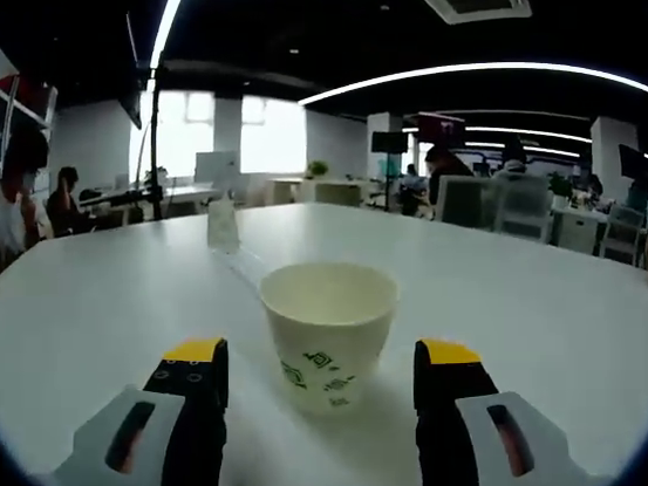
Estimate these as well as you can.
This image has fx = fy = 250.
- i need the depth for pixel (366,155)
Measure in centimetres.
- Estimated at 703.0 cm.
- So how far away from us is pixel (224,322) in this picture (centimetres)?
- Close to 22.2 cm.
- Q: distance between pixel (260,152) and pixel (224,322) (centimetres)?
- Roughly 555.9 cm in a straight line.
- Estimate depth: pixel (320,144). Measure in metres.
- About 6.060 m.
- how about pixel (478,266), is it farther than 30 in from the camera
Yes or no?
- no
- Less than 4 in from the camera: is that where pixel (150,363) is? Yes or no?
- no
